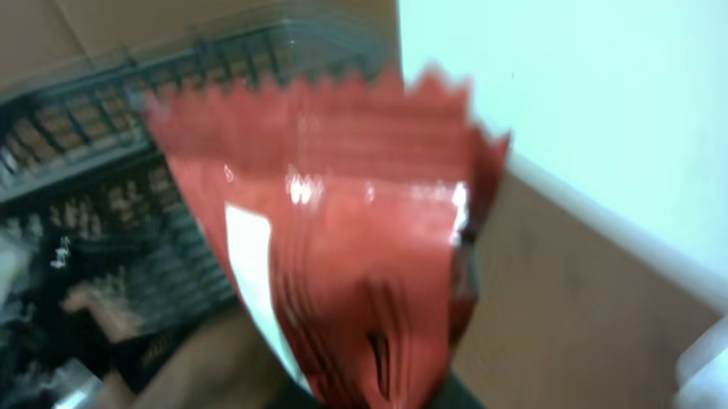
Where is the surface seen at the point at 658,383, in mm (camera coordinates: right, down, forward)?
(286, 174, 352)

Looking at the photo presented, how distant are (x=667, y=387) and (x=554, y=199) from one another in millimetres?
270

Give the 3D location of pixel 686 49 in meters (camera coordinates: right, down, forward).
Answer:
(0.322, -0.152, 0.362)

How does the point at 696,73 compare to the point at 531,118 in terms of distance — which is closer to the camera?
the point at 696,73

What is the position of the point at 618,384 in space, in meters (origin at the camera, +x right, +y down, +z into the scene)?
(0.251, 0.177, 0.356)

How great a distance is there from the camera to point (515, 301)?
0.44m

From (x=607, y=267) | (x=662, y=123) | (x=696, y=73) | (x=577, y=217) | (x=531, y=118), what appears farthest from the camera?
(x=531, y=118)

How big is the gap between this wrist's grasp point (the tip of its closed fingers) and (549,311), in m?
0.40

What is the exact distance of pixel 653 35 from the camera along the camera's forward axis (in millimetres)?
382

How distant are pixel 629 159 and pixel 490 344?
0.962 feet

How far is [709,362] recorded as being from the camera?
0.32m

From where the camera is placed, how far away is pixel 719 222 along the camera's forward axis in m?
0.40

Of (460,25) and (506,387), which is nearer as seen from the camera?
(506,387)

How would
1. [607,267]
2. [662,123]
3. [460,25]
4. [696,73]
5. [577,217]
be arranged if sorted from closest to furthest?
[696,73], [662,123], [607,267], [577,217], [460,25]

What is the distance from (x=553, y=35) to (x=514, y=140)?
188 millimetres

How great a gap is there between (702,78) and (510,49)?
0.26m

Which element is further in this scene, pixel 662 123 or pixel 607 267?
pixel 607 267

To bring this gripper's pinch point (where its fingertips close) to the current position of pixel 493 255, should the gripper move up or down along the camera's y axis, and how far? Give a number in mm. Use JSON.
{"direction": "down", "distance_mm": 35}

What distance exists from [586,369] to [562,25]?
1.341ft

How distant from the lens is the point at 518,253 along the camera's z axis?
486 millimetres

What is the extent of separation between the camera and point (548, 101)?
53.6 centimetres

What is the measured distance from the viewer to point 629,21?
0.40m

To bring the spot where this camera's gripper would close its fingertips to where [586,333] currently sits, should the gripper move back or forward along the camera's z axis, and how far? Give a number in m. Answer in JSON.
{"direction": "forward", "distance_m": 0.302}

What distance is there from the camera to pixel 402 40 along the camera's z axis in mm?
834

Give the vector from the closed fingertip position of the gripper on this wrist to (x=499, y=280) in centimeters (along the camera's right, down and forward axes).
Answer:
(17.5, 6.2, 36.6)

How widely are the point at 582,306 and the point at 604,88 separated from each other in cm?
26.7

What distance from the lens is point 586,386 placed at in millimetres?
359
